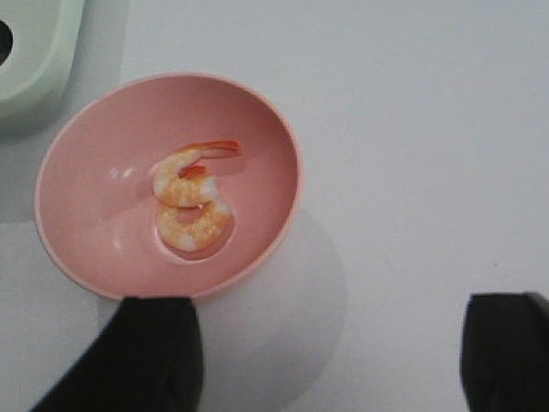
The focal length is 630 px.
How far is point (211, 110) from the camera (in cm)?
36.6
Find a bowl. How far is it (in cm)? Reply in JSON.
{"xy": [95, 200], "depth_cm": 34.8}
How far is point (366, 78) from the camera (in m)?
0.426
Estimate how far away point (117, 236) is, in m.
0.350
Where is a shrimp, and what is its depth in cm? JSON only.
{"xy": [183, 186], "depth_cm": 35.6}
